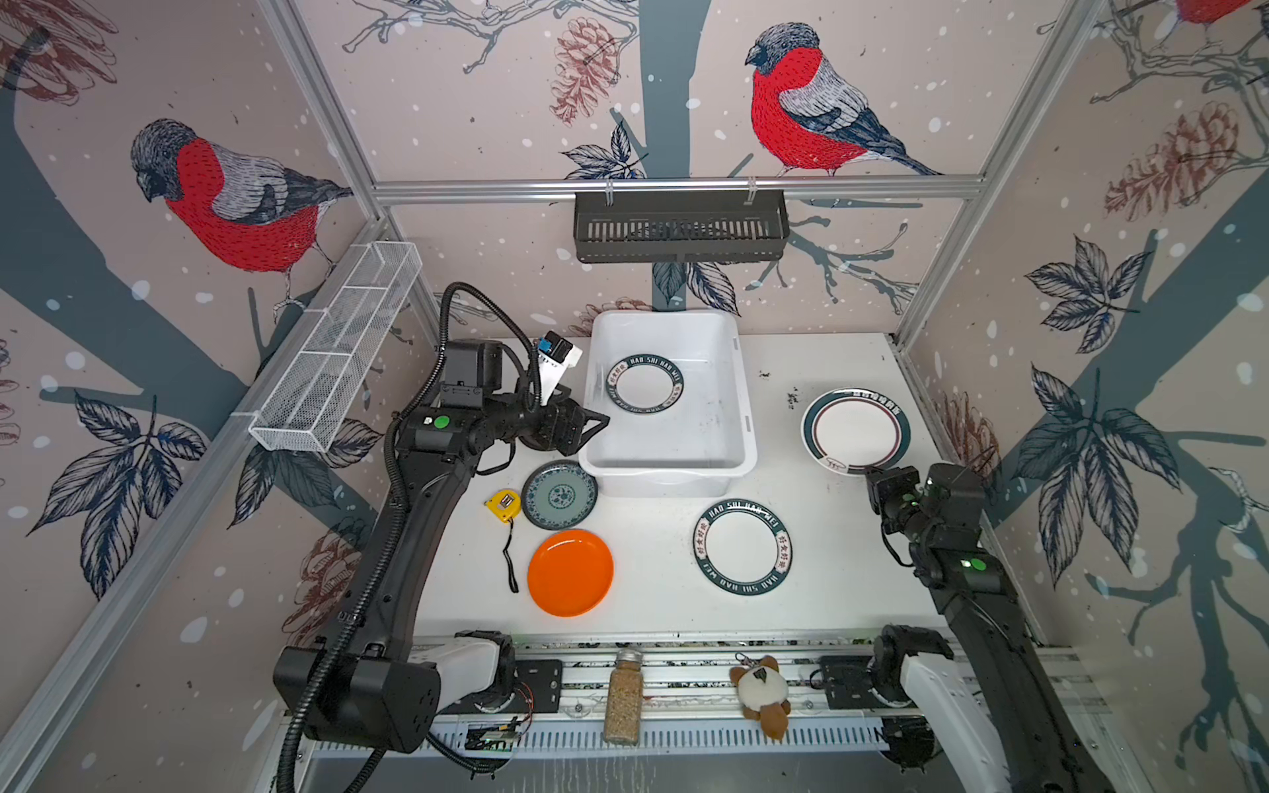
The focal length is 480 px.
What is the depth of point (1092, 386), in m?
0.71
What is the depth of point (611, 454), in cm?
101.7
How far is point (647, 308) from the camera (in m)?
1.21
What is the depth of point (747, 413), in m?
0.91
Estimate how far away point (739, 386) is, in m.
0.96
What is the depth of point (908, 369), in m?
1.24
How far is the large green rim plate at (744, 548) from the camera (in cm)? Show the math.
Opposite edges: (744, 499), (744, 596)
Actual size ≈ 17.5 cm
Size in pixels = 596 − 499 = 97 px
Depth = focal length × actual size ÷ size in pixels = 480 × 17.5 ÷ 97 = 86.6 cm
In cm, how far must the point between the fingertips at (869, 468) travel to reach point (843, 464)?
4.1
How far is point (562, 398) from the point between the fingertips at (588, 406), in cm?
5.0
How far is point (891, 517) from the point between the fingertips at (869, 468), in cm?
12.4
